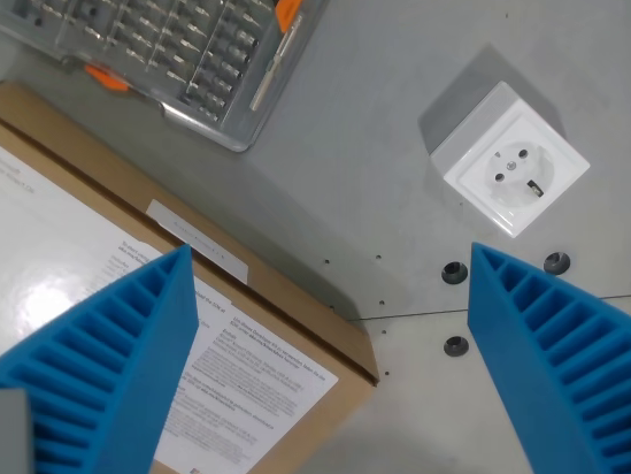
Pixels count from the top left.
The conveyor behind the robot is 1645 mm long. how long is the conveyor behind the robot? The conveyor is 1645 mm long.
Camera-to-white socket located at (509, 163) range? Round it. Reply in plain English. In camera coordinates, the white socket located at (509, 163) has a depth of 16 inches.
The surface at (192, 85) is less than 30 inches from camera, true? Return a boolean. true
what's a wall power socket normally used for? Plugging in electrical devices.
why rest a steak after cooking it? Resting lets the juices settle so less runs out when you cut it.
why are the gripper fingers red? They're not red, the gripper fingers are blue.
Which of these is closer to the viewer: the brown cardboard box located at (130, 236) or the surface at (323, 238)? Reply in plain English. Of the surface at (323, 238) and the brown cardboard box located at (130, 236), the one nearer the lens is the brown cardboard box located at (130, 236).
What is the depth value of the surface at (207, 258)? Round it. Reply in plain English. The surface at (207, 258) sits 16 inches from the camera.
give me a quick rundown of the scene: A cardboard box with printed sheets on top sits at the lower left, with a clear case of small metal bits above it. A white power socket in a square housing is at the upper right on a grey surface with several holes. Two blue ribbed gripper fingers come in from the lower left and right.
